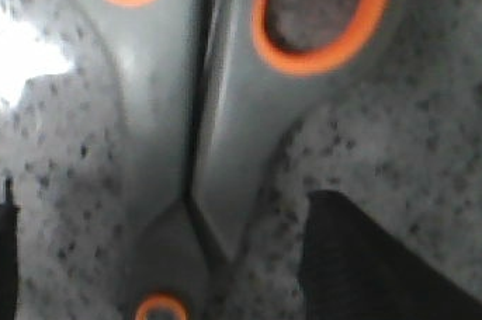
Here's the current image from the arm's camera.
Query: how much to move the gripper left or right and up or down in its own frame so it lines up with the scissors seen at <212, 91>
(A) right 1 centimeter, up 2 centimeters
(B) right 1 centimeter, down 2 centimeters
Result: A
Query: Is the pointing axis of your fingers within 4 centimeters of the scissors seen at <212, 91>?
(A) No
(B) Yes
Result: B
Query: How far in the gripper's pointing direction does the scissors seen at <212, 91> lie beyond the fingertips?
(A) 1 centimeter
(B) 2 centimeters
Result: B
